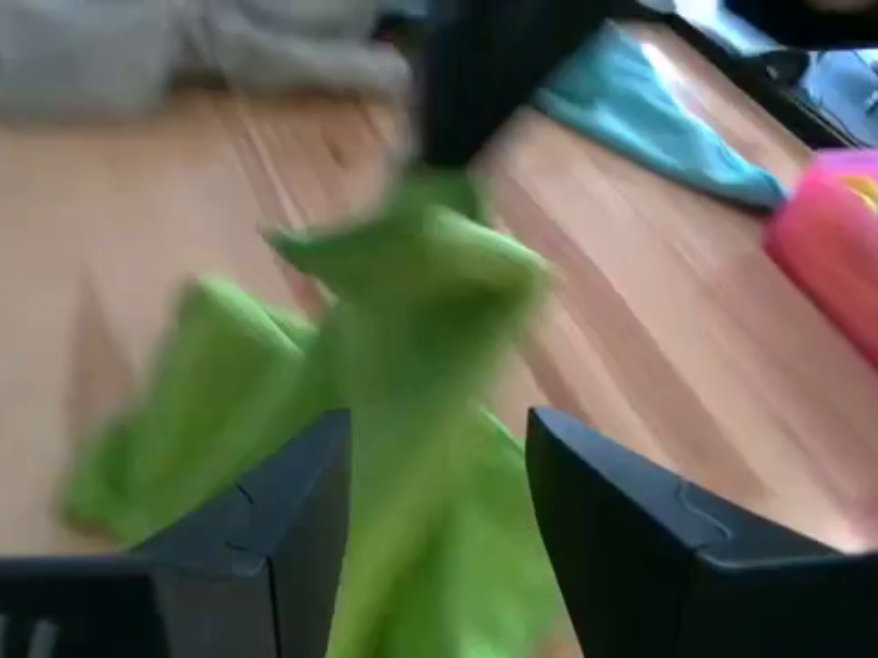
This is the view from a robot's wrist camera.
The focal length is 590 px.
would 4.6 centimeters of forward travel leave the gripper short of the green towel at pixel (225,375)
yes

How far should the hand move laterally to line up with the green towel at pixel (225,375)? Answer in a sentence.
Measured left/right from the fingertips, the green towel at pixel (225,375) sits 7.0 centimeters to the left.

